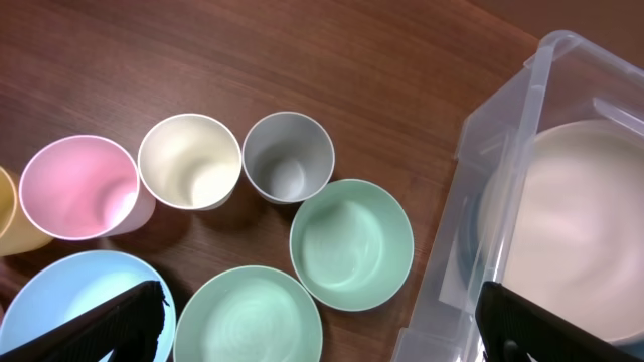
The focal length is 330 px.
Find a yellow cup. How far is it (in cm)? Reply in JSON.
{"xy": [23, 237], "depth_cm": 23.8}
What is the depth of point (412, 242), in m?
0.31
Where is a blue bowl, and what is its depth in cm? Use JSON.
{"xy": [93, 276], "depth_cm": 28.5}
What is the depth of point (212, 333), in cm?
30.1
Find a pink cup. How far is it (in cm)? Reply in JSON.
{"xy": [86, 199], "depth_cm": 28.7}
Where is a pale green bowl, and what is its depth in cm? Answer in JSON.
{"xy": [352, 237], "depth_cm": 34.8}
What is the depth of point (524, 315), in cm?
7.4
